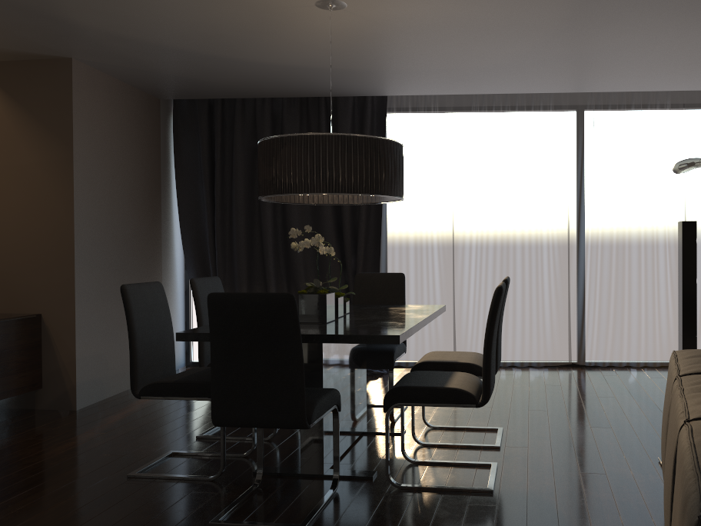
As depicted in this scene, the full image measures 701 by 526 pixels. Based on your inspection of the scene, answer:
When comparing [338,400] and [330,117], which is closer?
[338,400]

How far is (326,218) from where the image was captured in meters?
6.38

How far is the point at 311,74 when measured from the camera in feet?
17.5

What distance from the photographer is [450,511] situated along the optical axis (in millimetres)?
2907

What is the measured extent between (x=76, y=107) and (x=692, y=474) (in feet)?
16.0

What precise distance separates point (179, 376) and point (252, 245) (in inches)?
118

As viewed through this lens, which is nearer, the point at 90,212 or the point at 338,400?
the point at 338,400

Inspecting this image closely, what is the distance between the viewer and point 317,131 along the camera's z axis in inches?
251

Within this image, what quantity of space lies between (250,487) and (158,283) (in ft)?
4.13

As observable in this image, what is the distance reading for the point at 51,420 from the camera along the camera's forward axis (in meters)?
4.86

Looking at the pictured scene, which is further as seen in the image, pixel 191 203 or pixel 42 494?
pixel 191 203

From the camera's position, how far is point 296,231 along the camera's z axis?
3562mm

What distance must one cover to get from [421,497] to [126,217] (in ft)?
12.3

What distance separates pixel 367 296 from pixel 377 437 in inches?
45.1

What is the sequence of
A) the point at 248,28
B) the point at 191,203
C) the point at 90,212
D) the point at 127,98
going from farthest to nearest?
the point at 191,203
the point at 127,98
the point at 90,212
the point at 248,28

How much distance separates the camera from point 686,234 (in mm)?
3217

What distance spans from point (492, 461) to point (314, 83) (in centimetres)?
344

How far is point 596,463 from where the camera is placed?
135 inches

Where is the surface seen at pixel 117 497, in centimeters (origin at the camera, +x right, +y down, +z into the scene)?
(-106, 108, 328)

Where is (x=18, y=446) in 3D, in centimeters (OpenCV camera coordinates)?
(-191, 107, 424)

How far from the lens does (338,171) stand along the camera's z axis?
11.3 feet

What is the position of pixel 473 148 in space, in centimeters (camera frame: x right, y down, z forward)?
(116, -109, 628)

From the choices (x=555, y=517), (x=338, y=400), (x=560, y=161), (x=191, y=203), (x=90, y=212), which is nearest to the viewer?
(x=555, y=517)
